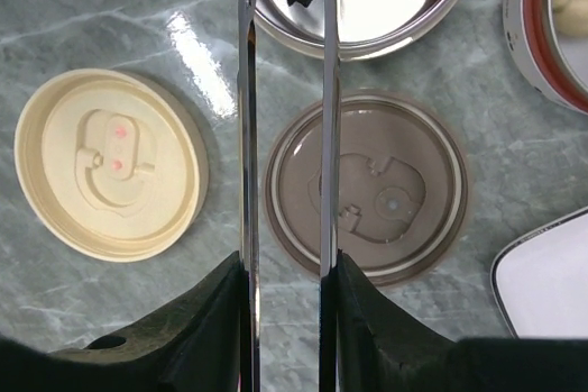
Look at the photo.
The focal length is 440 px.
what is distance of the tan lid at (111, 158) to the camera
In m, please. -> Roughly 0.272 m
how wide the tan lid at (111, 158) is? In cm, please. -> Roughly 11.6 cm
